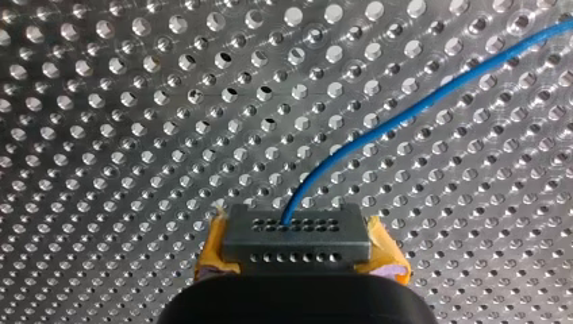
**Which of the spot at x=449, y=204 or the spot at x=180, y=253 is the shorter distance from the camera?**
I'd say the spot at x=449, y=204.

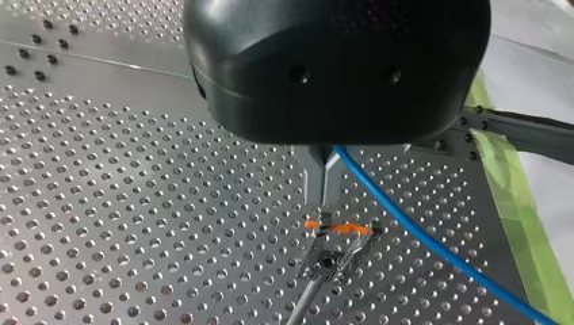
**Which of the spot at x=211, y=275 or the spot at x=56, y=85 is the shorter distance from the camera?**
I'd say the spot at x=211, y=275.

